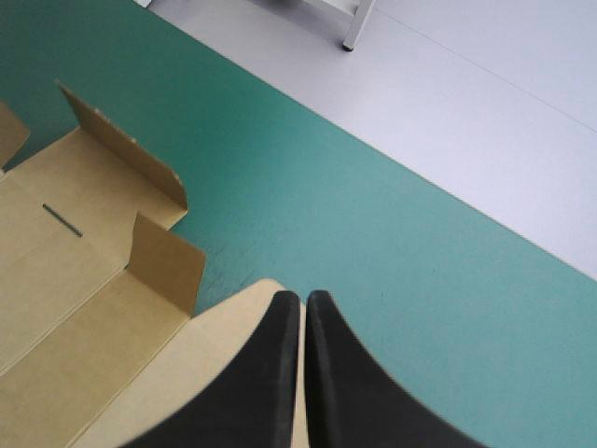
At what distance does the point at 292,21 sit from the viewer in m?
1.455

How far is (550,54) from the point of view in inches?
64.57

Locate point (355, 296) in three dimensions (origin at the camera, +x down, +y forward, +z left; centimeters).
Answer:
(11.6, 57.1, -7.3)

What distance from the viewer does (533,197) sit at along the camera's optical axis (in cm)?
130.1

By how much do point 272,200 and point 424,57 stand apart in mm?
1102

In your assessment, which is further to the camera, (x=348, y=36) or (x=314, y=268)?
(x=348, y=36)

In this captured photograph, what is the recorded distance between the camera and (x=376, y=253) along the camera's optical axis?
0.611m

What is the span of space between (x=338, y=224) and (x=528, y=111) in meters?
1.140

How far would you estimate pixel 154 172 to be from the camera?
21.35 inches

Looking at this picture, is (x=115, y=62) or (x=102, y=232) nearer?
(x=102, y=232)

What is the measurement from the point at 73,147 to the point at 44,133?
0.040 metres

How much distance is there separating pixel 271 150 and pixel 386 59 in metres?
0.943

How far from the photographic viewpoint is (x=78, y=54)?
660mm

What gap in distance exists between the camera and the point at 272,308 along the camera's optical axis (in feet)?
0.350

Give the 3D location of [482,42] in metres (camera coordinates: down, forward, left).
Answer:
(-0.547, 1.591, -0.635)

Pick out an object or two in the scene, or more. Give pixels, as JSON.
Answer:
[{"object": "lid panel", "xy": [215, 365]}]

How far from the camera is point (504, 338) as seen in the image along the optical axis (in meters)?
0.593

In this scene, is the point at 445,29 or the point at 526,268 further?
the point at 445,29
